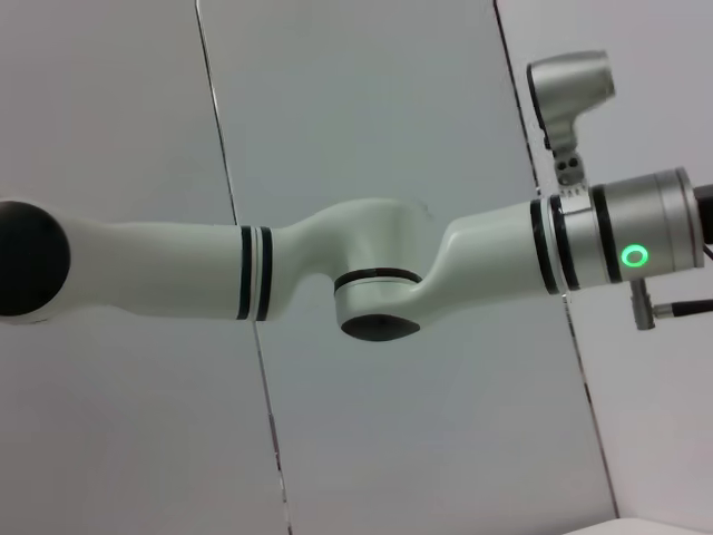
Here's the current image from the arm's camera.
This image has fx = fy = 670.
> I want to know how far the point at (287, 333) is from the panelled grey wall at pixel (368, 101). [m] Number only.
0.32
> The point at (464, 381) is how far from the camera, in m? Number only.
0.86
